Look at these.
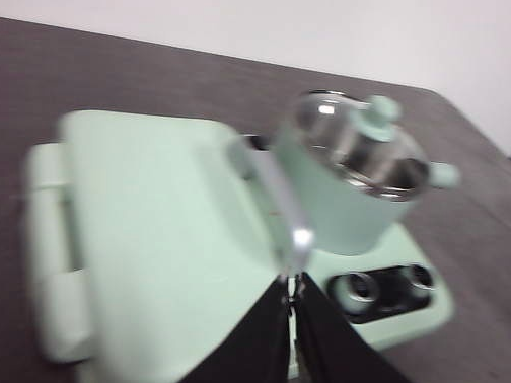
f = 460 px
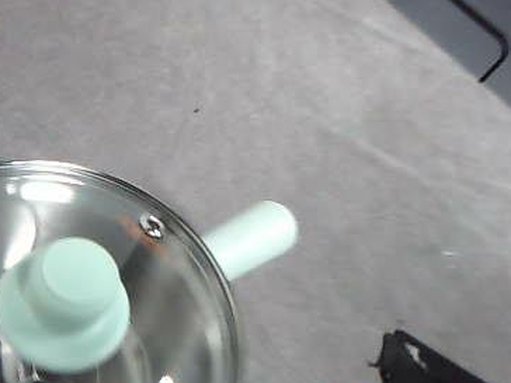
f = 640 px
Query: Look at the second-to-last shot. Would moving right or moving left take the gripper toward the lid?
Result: right
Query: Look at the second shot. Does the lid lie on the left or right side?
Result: left
